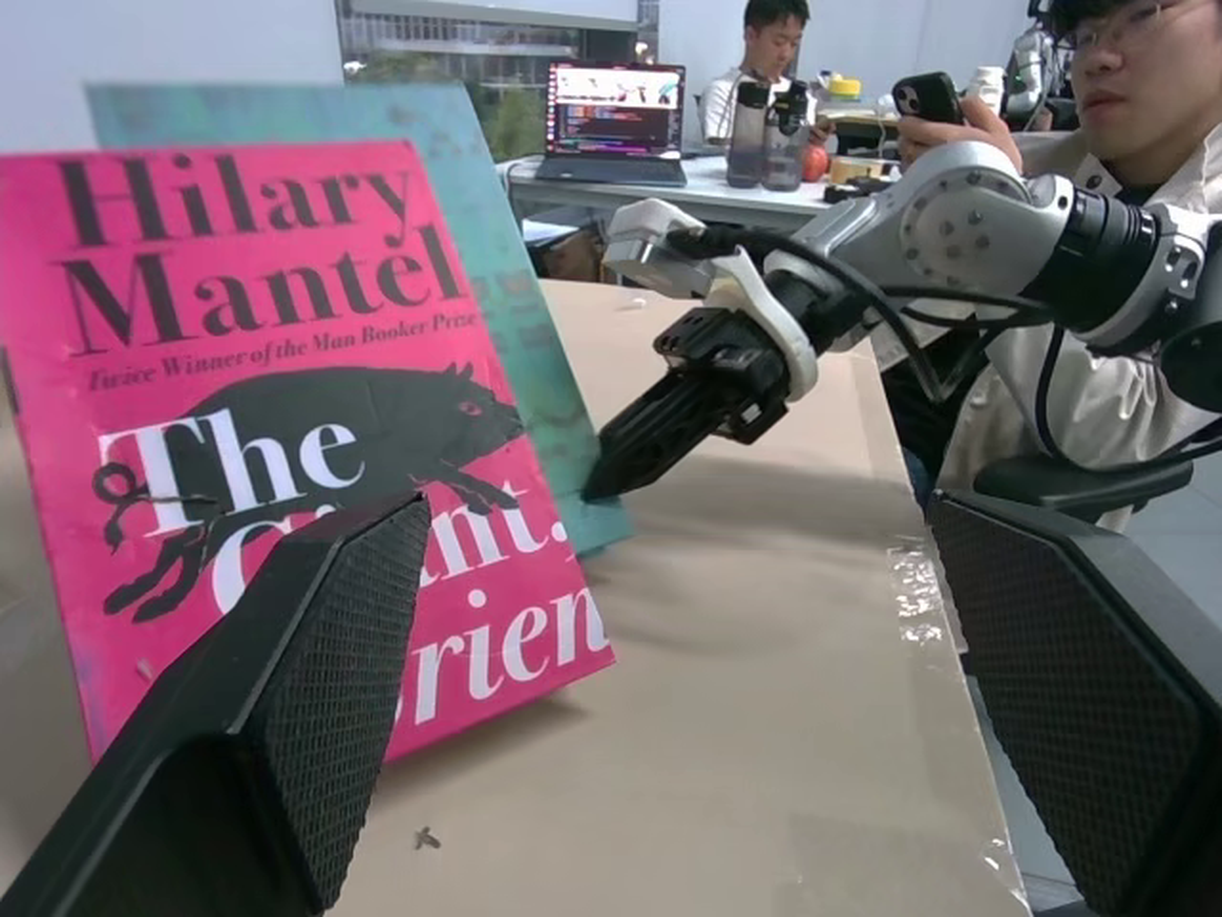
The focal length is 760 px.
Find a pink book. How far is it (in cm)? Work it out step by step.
Location: (243, 335)
Edge pixels: (35, 494), (506, 387)
Size in the image = √((506 − 35)² + (494 − 387)²) = 483 px
Real size ≈ 14.8 cm
Depth = focal length × real size / size in the image = 760 × 14.8 / 483 = 23.3 cm
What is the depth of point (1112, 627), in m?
0.066
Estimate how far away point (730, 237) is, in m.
0.328
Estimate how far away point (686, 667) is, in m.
0.296
